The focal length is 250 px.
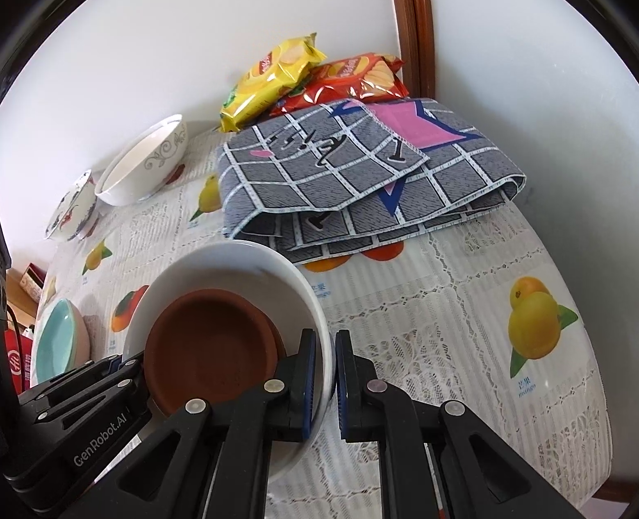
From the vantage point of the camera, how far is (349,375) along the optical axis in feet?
0.267

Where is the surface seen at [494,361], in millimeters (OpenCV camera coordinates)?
(118, 67, 129)

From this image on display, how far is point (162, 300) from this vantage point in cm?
12.6

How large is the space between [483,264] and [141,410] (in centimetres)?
23.9

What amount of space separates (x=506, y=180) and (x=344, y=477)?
0.771 feet

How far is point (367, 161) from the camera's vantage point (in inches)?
8.26

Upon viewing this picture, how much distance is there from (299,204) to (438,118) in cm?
17.5

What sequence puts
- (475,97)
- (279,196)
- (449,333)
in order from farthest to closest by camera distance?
1. (475,97)
2. (279,196)
3. (449,333)

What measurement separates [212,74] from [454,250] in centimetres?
47.9

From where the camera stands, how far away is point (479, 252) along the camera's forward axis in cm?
17.3

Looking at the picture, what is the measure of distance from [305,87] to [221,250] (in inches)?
11.39

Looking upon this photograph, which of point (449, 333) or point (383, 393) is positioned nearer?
point (383, 393)

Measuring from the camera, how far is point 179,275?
128 mm

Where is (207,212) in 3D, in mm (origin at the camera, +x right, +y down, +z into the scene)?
(-128, -55, 267)

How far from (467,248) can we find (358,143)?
138 mm

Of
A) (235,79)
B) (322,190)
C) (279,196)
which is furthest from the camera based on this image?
(235,79)

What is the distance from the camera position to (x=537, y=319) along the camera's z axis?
132 mm

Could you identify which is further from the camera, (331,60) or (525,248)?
(331,60)

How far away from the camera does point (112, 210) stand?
35.8cm

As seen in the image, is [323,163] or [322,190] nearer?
[322,190]

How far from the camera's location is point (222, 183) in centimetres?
20.5

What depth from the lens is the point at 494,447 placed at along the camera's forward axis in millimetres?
41

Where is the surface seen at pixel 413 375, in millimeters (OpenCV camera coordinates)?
(60, 72, 140)
